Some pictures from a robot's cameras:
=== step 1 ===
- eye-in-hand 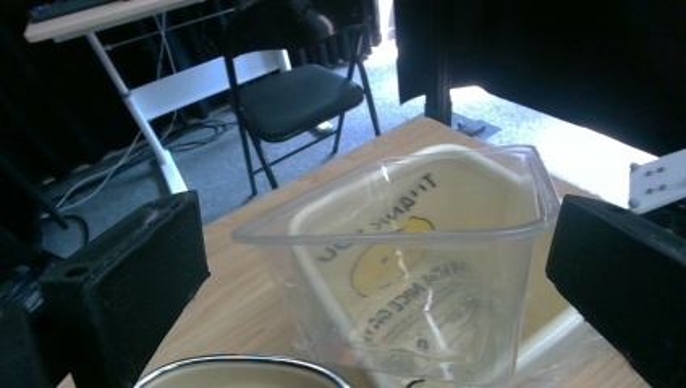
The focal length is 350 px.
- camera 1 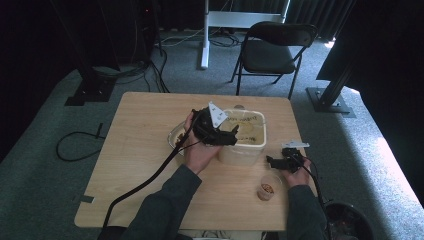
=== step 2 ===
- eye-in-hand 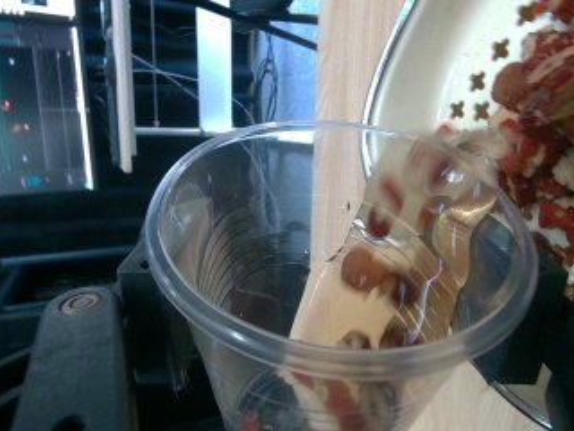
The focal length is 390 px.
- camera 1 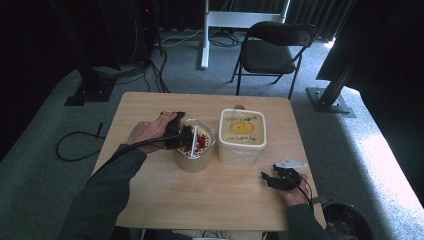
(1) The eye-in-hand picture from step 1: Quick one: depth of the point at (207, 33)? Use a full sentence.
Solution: The distance from the camera to the point at (207, 33) comes out to 1.79 m.
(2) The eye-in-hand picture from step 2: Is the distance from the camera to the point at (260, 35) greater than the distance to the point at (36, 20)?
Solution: yes
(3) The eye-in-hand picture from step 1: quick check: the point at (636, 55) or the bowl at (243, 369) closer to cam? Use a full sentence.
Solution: Of the point at (636, 55) and the bowl at (243, 369), the camera is closer to the bowl at (243, 369).
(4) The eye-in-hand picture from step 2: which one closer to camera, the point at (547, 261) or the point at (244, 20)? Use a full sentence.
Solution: In the comparison between the point at (547, 261) and the point at (244, 20), the closer to the camera is the point at (547, 261).
